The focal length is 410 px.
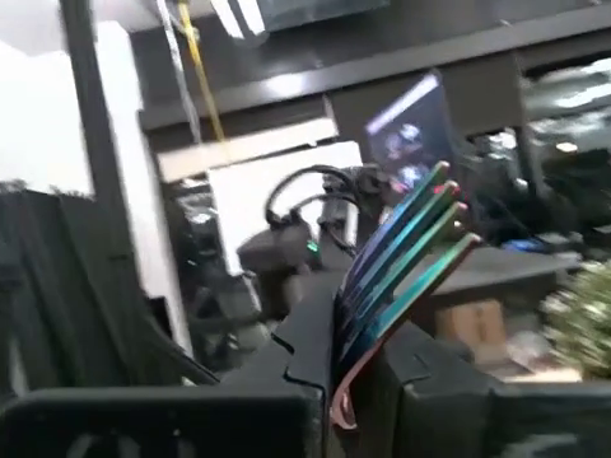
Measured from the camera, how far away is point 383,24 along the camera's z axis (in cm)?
341.9

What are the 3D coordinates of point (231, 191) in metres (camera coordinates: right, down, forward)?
(-0.603, -0.305, 3.333)

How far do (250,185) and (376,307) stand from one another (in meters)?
3.299

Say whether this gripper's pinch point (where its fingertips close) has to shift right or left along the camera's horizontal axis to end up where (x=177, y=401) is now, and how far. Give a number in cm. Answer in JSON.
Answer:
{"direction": "left", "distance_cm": 2.0}

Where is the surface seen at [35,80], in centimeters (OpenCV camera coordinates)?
(-193.9, -106.3, 290.4)

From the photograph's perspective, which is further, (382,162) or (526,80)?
(526,80)

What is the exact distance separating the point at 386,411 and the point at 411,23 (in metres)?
3.869

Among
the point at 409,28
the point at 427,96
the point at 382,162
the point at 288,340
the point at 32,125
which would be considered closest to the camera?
the point at 288,340

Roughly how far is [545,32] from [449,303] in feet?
11.177

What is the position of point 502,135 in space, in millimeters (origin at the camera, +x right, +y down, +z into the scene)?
(1647, -785, 3447)

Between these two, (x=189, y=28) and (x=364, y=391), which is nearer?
(x=364, y=391)

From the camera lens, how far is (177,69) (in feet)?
11.412

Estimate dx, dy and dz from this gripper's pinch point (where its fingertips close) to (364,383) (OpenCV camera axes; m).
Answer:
(0.002, 0.011, -0.032)

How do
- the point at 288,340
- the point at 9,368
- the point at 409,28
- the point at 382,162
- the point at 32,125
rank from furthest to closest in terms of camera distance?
the point at 409,28 > the point at 32,125 > the point at 382,162 > the point at 9,368 > the point at 288,340

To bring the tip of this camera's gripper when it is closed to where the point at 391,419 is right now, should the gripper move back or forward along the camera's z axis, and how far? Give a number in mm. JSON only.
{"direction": "back", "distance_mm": 46}

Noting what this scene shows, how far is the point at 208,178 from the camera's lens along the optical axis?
3.491 metres

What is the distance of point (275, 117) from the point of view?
3.467 m

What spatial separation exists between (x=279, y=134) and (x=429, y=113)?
8.285 ft

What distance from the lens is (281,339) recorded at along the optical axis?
0.072 metres

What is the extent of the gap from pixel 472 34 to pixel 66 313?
11.959ft

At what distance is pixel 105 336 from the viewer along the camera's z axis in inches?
108.93

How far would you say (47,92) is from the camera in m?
2.997

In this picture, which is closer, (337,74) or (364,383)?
(364,383)

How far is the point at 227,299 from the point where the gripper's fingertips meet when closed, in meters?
3.547

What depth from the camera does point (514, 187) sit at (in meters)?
3.464

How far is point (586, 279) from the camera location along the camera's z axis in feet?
1.633

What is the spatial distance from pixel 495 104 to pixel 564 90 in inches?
23.87
